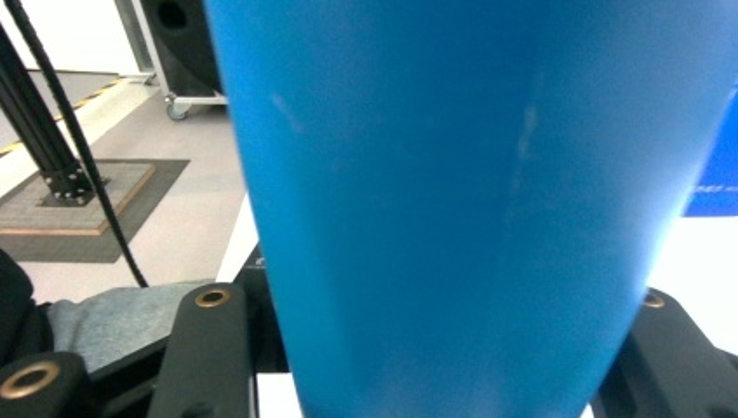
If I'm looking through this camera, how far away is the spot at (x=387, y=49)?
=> 3.4 cm
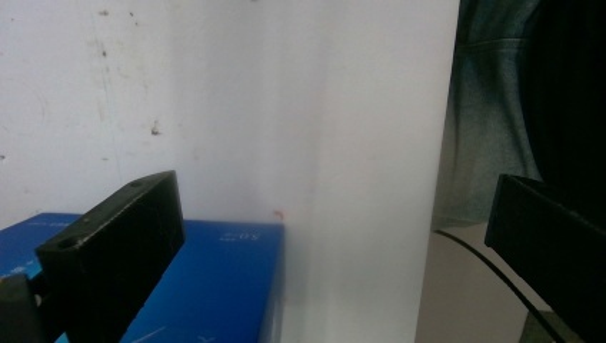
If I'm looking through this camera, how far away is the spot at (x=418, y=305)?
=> 31.9 cm
